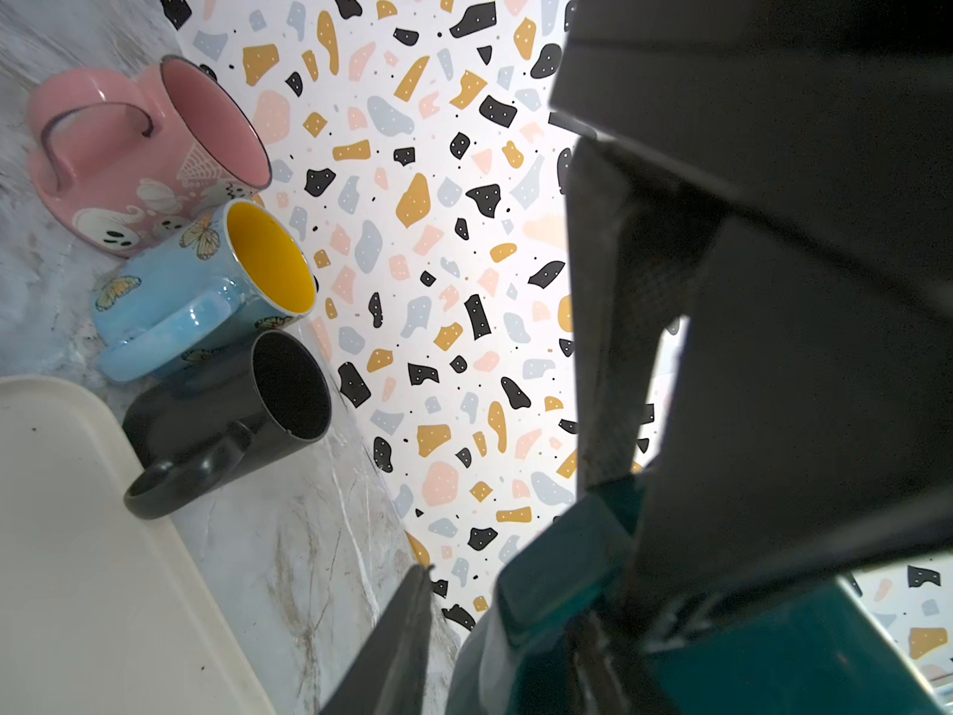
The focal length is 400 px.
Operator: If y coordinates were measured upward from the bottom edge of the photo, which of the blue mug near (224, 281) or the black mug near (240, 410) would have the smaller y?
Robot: the black mug
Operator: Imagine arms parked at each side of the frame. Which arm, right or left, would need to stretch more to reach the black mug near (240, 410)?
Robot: right
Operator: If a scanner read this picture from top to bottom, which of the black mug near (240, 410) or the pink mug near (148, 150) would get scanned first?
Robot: the pink mug
